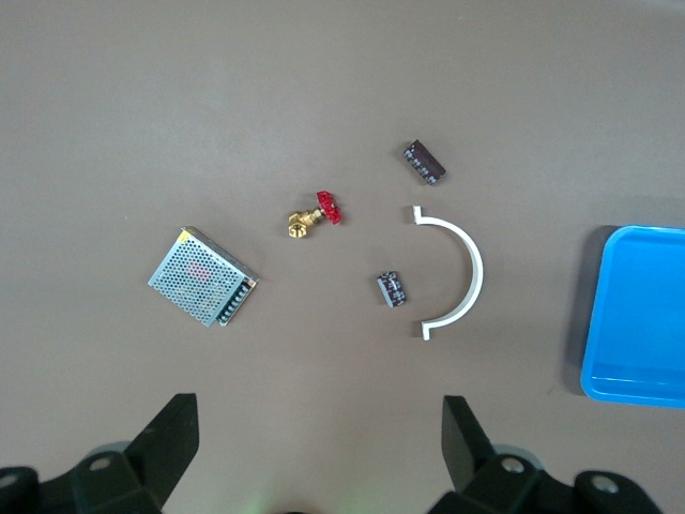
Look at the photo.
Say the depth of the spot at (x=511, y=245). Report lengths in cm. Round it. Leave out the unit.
61
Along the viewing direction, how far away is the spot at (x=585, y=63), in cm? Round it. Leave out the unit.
57
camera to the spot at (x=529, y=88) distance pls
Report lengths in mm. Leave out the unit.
579
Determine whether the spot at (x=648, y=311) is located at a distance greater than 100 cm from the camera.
nope
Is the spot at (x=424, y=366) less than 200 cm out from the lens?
yep
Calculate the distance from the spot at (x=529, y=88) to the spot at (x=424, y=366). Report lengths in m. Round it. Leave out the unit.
0.43
